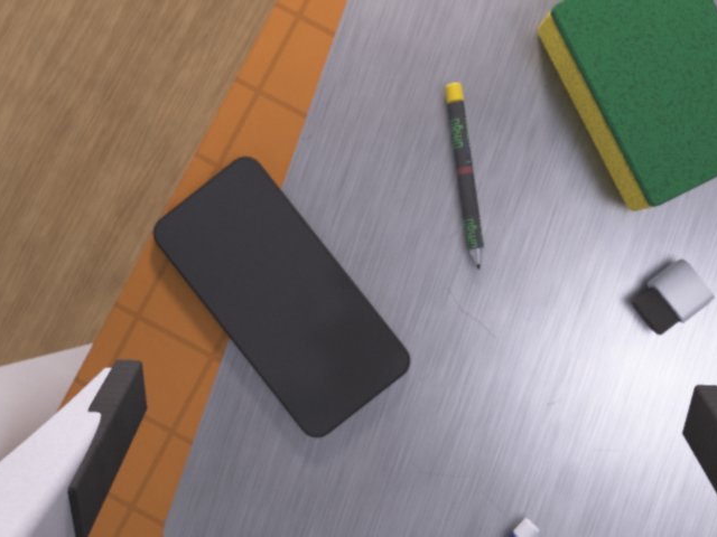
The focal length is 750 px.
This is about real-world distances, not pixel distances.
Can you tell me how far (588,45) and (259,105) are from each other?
0.18 meters

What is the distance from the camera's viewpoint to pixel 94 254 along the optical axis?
4.045ft

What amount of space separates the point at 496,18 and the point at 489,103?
1.86 inches

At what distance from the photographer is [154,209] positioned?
4.049 feet

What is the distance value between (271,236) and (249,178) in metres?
0.03

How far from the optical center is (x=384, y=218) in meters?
0.42

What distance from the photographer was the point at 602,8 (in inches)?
15.16

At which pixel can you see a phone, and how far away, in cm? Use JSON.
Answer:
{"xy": [281, 297], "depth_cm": 40.8}

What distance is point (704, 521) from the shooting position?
0.42m

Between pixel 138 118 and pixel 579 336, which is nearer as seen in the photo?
pixel 579 336

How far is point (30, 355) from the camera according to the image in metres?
1.23

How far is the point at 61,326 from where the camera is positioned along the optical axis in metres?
1.23

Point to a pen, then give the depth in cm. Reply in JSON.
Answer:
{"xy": [465, 171], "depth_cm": 40.9}

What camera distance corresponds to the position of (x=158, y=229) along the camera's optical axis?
408 millimetres

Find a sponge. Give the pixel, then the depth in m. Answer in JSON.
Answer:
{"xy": [659, 92], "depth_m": 0.385}

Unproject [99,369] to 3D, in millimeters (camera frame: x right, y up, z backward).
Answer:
(-145, -57, -416)

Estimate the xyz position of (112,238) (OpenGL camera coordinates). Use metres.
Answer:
(-0.407, 0.049, -1.233)

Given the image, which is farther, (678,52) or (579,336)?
(579,336)

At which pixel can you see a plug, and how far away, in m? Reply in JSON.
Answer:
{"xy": [672, 298], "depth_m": 0.405}

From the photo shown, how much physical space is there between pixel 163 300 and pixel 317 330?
0.291ft

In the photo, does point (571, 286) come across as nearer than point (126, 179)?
Yes
